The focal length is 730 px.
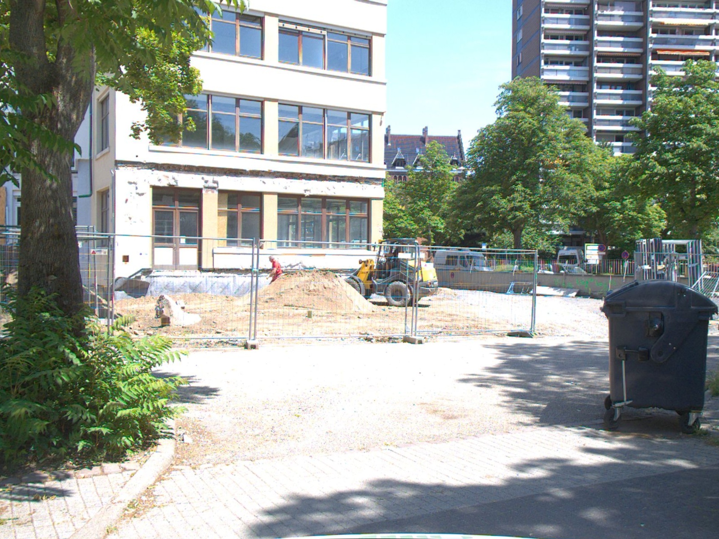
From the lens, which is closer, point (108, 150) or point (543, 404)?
point (543, 404)

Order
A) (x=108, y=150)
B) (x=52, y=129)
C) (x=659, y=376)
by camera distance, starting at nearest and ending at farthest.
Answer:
1. (x=52, y=129)
2. (x=659, y=376)
3. (x=108, y=150)

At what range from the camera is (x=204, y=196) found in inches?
1298

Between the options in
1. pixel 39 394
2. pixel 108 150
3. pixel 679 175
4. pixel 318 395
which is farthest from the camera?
pixel 679 175

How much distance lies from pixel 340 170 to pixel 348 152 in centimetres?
110

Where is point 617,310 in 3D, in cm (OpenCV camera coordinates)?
(259, 39, 724)

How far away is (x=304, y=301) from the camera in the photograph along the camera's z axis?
80.9 ft

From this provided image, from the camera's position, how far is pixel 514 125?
4518 cm

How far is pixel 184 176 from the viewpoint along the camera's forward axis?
106 feet

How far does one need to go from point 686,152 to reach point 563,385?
28.7 m

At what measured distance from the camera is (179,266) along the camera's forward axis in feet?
107

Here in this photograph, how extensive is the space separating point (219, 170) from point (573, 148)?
25177 mm

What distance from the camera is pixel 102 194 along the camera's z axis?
3531cm

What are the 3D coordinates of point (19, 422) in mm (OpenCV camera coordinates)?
(-2321, 997, 5028)

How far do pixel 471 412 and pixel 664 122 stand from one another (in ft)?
106

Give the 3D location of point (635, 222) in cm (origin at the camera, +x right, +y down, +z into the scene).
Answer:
(2328, -380, 6058)

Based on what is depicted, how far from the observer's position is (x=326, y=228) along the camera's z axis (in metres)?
36.2

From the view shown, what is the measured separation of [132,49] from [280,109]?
104 feet

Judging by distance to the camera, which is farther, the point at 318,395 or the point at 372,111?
the point at 372,111

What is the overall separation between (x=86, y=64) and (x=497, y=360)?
353 inches

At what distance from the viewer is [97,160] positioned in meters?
34.8

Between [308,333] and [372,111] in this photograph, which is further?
[372,111]

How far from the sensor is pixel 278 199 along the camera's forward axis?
117ft
